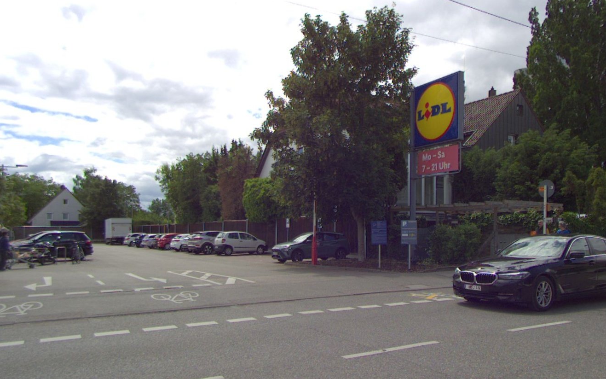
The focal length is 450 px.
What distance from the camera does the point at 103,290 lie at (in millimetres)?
10437

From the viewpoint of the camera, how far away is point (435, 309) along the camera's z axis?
8.43 meters

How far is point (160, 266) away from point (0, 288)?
25.5 ft

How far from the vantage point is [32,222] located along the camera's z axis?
7965 centimetres

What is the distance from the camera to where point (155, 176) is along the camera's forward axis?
2089 inches

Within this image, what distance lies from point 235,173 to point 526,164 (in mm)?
23177

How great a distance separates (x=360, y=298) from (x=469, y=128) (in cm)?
2661

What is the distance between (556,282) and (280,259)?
1481 centimetres

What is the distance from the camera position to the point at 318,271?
15.2 m

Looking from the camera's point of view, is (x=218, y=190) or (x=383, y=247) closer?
(x=383, y=247)

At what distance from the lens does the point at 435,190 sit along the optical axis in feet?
104

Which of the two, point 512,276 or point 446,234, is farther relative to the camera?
point 446,234

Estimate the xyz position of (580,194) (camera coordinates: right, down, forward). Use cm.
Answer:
(1420, 22, 2293)

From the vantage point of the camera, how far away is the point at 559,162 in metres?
23.5

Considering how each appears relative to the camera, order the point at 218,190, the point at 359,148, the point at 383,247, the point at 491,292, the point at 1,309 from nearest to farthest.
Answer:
the point at 1,309 < the point at 491,292 < the point at 359,148 < the point at 383,247 < the point at 218,190

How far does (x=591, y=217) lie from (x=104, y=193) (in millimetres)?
70699

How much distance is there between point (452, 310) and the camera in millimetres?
8194

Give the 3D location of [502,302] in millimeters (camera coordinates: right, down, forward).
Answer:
(4150, 2252, 9244)

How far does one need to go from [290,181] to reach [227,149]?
76.2 ft

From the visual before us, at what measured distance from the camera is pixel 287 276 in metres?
13.6

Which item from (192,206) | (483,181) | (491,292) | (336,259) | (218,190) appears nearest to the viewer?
(491,292)

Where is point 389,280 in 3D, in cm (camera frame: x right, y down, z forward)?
(248, 251, 1285)
